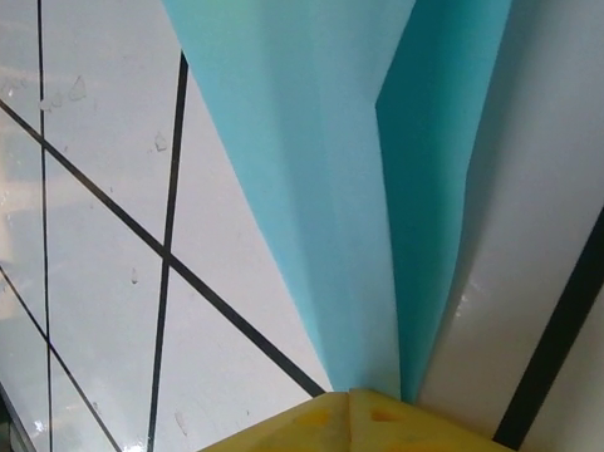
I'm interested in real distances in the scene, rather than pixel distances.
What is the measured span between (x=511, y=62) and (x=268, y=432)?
0.063 meters

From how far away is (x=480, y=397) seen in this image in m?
0.075

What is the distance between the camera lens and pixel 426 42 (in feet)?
0.225

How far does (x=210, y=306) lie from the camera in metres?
0.129

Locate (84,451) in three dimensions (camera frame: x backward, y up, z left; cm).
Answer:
(-23.0, -10.3, 9.9)

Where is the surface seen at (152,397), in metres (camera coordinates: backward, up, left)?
(-0.165, -0.057, 0.049)

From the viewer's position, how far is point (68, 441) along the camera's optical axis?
0.248m

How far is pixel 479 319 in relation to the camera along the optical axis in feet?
0.240

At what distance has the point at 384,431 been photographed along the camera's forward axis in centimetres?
7.3

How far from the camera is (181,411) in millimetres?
151

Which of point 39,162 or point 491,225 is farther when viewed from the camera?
point 39,162

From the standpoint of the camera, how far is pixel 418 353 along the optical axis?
80 millimetres

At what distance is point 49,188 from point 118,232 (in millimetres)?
64

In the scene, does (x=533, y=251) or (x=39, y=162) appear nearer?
(x=533, y=251)

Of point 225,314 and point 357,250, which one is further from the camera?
point 225,314

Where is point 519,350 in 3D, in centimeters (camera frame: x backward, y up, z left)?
(-6.9, -1.8, -3.1)

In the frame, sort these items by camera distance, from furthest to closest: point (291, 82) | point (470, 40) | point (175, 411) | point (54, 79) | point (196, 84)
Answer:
1. point (54, 79)
2. point (175, 411)
3. point (196, 84)
4. point (291, 82)
5. point (470, 40)

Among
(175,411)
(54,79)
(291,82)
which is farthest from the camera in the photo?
(54,79)

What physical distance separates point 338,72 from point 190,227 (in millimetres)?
67

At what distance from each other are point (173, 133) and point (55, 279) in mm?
125

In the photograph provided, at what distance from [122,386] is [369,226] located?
14.0 centimetres

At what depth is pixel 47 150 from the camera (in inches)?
7.98

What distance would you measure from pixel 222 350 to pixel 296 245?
48 mm
